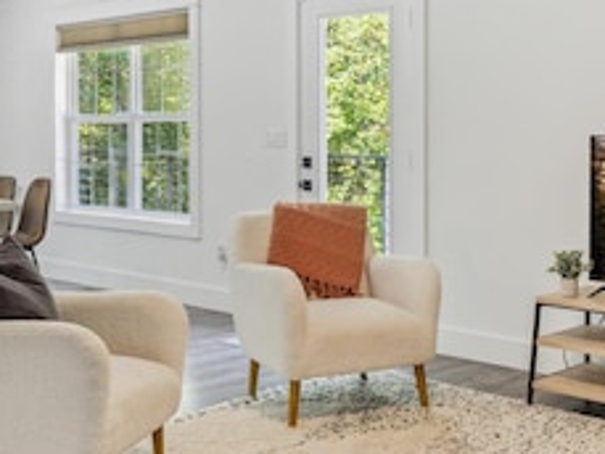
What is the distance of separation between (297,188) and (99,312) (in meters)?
2.66

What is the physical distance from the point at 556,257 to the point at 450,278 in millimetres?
1049

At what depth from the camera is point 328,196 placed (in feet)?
19.8

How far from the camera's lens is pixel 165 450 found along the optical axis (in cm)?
386

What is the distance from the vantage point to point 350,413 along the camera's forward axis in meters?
4.35

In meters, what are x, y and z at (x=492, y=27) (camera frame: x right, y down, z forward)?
(0.96, -1.00, 5.06)

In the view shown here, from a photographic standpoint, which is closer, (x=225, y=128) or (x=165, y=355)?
(x=165, y=355)

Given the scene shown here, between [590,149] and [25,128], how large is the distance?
536 cm

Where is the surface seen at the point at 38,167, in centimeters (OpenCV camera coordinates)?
(-208, -49, 839)

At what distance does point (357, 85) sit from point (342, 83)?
0.12 m

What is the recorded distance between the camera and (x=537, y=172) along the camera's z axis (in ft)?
16.2

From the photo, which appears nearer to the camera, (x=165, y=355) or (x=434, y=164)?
(x=165, y=355)

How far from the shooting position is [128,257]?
7.58m

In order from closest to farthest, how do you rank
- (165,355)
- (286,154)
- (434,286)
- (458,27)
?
(165,355), (434,286), (458,27), (286,154)

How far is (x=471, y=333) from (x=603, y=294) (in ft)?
3.37

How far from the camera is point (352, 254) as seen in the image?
4611mm

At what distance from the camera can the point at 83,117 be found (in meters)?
8.02

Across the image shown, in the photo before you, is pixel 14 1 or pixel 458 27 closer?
pixel 458 27

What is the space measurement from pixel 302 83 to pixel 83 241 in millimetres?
2722

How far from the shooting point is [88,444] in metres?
3.06

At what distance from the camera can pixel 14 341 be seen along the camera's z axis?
307 centimetres

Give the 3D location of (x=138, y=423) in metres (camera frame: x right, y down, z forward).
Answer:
(-0.50, 0.60, 3.32)

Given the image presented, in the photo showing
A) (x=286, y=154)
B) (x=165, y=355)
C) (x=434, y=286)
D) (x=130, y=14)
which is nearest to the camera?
(x=165, y=355)
